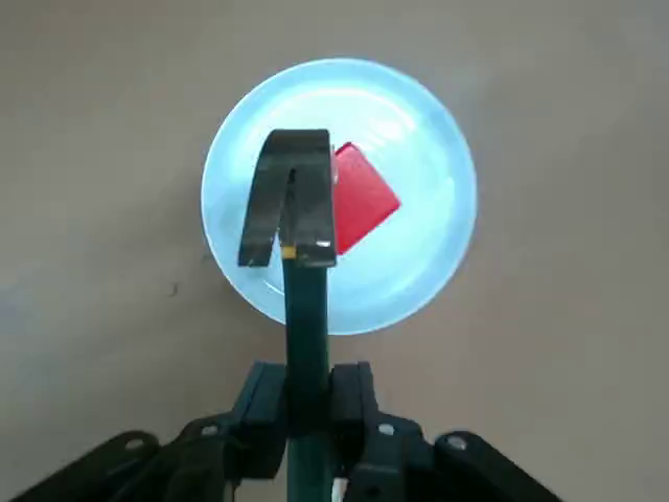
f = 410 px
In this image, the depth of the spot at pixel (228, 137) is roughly 10 inches.
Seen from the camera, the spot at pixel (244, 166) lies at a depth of 11 inches.
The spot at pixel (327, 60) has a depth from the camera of 10 inches.
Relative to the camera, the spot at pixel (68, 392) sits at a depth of 12 inches.
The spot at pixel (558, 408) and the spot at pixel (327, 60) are 13 inches apart.
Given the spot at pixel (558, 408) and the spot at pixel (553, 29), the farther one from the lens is the spot at pixel (558, 408).
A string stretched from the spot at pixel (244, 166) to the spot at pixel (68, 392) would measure 9 inches.
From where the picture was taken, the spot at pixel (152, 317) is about 12 inches away.
